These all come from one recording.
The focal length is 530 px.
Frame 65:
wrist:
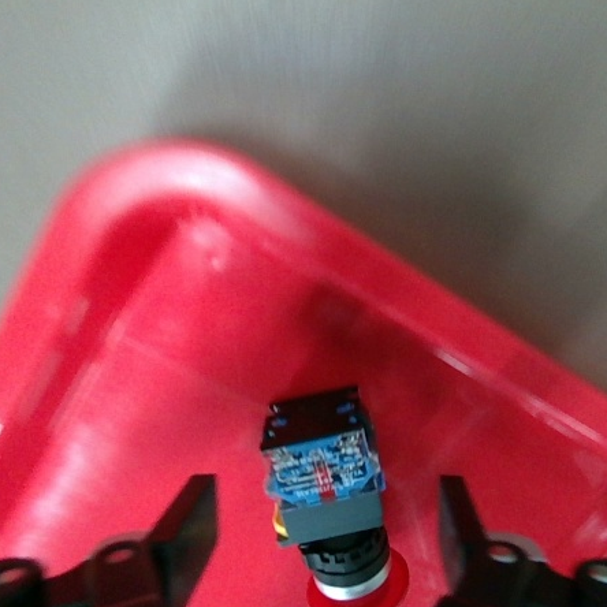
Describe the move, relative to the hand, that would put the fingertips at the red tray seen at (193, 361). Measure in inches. 1.8 in to the left / 1.6 in up / 0.7 in forward
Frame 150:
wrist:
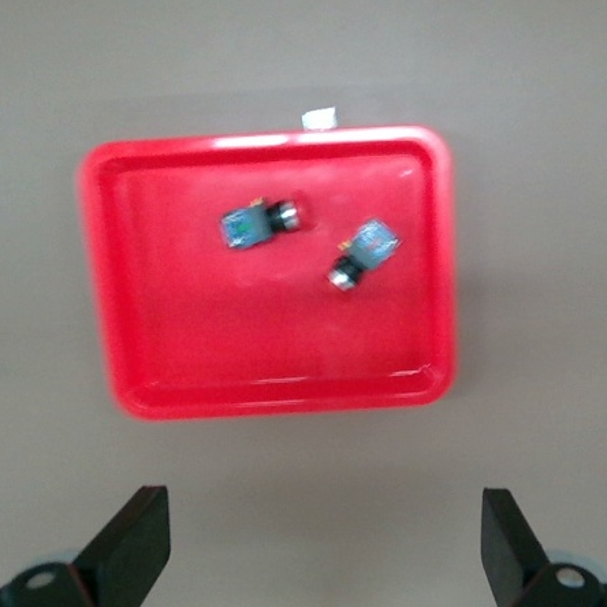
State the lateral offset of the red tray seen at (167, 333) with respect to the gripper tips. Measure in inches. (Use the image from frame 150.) 7.2 in to the left
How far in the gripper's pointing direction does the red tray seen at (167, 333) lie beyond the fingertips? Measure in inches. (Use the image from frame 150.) roughly 14.3 in
